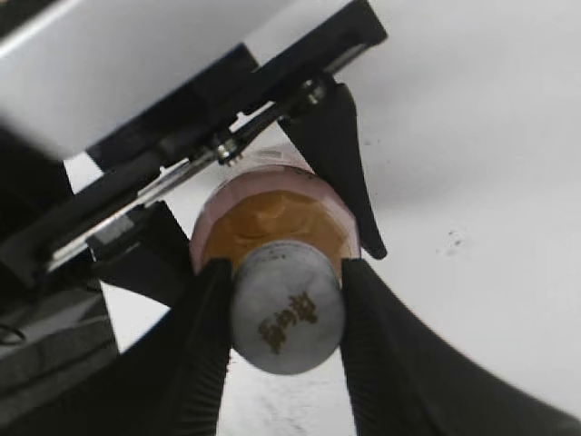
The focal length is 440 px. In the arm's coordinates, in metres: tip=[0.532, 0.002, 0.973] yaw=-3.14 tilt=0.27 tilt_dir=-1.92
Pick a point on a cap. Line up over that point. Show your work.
Cap: at (288, 310)
Spot straight below the gripper: (288, 294)
Offset right in the image ≈ -0.002 m
Offset up in the image ≈ 0.002 m
Image right, in the arm's axes = (cos(yaw), sin(yaw)) = (cos(-3.14), sin(-3.14)) = (-1.000, -0.002)
Image up, in the arm's axes = (-sin(yaw), cos(yaw)) = (0.002, -1.000)
Move = offset right * image right + offset up * image up = -0.002 * (-1.000, -0.002) + 0.002 * (0.002, -1.000) = (0.002, -0.002) m
New position = tip + move = (0.532, 0.002) + (0.002, -0.002) = (0.534, 0.000) m
Length of the move = sqrt(0.002^2 + (-0.002)^2) = 0.003 m
Already lined up (within 0.02 m)? 0.003 < 0.02, so yes
